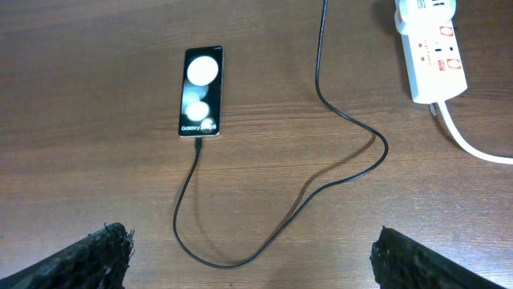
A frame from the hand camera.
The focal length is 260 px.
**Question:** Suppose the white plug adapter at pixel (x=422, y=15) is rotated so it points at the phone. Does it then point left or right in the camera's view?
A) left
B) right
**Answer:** A

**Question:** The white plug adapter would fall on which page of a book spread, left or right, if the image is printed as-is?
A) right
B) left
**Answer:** A

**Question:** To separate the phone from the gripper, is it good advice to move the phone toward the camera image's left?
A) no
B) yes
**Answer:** B

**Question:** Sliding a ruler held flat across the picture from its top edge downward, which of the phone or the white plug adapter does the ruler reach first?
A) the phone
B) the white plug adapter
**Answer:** B

